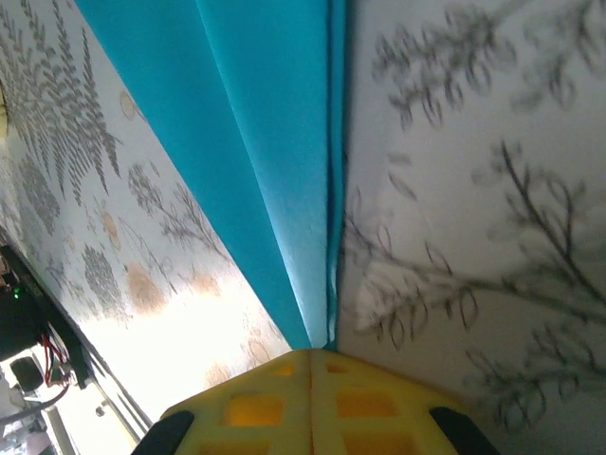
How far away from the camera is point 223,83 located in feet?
0.270

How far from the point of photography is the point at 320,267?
0.080 meters

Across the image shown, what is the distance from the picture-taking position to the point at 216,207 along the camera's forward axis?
0.323 ft

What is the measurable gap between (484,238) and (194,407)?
0.183 feet

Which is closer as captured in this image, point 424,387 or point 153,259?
point 424,387

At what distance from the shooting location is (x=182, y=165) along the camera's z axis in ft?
0.338

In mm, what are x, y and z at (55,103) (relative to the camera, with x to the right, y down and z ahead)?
(-109, -55, 162)

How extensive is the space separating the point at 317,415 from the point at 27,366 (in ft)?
1.520

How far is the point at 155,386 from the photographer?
0.201m

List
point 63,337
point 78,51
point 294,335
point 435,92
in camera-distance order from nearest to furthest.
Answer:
point 435,92 → point 294,335 → point 78,51 → point 63,337

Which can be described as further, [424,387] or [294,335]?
[294,335]

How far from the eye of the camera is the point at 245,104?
0.078 meters

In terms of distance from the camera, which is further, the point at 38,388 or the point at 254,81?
the point at 38,388

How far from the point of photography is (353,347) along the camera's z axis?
0.083 m

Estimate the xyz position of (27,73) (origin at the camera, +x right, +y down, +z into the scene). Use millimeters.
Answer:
(-131, -73, 174)

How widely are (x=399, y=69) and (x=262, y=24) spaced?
0.029 m

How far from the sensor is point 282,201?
0.081 m

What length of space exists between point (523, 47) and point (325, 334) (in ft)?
0.215

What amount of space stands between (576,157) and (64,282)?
322 mm

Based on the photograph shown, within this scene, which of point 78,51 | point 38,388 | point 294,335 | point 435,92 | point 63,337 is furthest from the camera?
point 38,388

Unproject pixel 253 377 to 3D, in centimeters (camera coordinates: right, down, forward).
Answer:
(-1.0, 3.0, 7.5)

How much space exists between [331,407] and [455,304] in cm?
2.8

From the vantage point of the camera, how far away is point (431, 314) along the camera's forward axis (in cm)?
6.6
